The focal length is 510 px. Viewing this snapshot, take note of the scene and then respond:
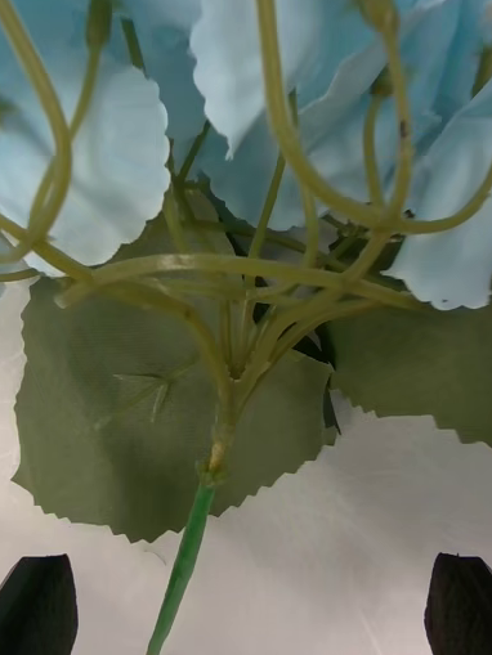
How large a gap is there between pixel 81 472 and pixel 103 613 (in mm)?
49

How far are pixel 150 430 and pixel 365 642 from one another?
0.092 m

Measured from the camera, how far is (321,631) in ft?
0.493

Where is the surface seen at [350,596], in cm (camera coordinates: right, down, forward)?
(3.1, 7.9, 14.7)

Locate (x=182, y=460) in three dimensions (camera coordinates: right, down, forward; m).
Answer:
(-0.017, 0.036, 0.138)

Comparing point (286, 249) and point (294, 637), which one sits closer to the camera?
point (286, 249)

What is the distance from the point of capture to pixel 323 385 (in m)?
0.131

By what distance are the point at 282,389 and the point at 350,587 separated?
65 mm

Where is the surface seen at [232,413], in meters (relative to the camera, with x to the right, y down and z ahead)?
(-0.003, 0.022, 0.132)

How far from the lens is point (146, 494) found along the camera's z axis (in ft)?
0.462

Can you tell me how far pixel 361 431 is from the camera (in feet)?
0.447

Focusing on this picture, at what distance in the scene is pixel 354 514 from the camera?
141 millimetres

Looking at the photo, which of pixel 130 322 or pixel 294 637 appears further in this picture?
pixel 294 637

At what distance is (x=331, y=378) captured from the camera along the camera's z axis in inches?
5.20

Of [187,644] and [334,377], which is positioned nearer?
[334,377]

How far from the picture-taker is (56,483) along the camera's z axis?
143mm

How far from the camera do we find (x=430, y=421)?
13.5 centimetres

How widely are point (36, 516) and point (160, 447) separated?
4.6cm

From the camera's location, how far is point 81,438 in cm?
13.7

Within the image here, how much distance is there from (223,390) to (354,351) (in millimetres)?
35
